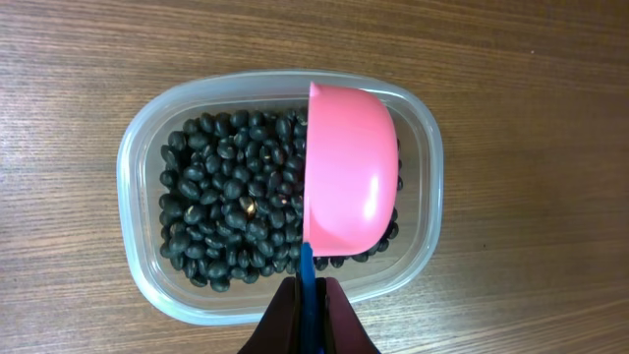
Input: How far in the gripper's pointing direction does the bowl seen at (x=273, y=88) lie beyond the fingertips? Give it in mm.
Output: 74 millimetres
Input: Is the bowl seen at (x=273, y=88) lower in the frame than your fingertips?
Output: no
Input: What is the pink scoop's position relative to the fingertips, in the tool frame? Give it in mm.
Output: 14 millimetres to the right, then 19 millimetres up, then 29 millimetres forward
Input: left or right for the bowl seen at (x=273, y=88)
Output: left
